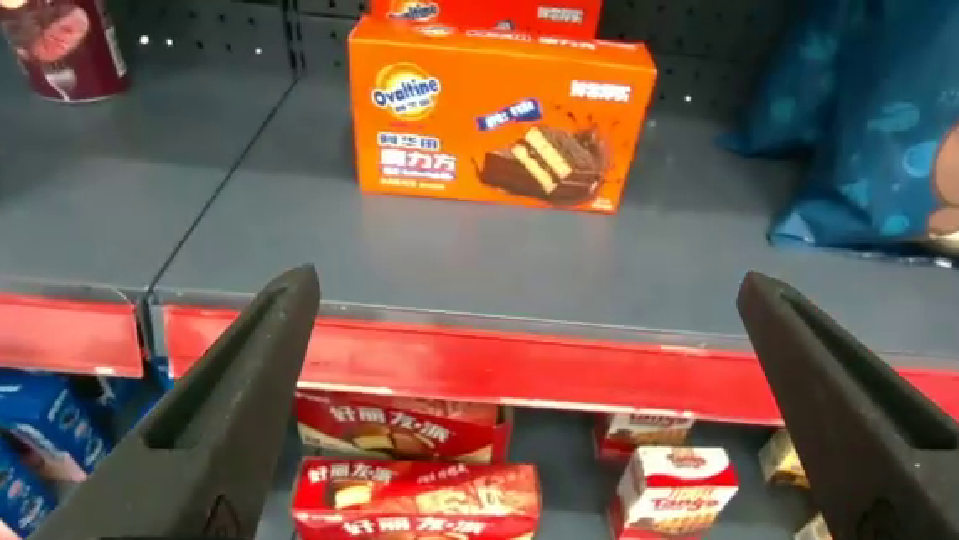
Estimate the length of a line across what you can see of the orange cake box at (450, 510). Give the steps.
Real size: about 23.3 cm
Edges: (292, 508), (538, 512)
Size in the image = sqrt((538 - 292)^2 + (512 - 508)^2) = 246 px
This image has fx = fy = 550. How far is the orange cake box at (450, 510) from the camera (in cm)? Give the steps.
Depth = focal length * real size / size in the image = 550 * 23.3 / 246 = 52.1 cm
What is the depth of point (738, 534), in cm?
64.4
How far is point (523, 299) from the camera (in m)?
0.305
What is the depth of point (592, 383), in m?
0.293
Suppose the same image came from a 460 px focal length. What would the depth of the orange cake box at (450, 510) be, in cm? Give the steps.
Depth = focal length * real size / size in the image = 460 * 23.3 / 246 = 43.6 cm
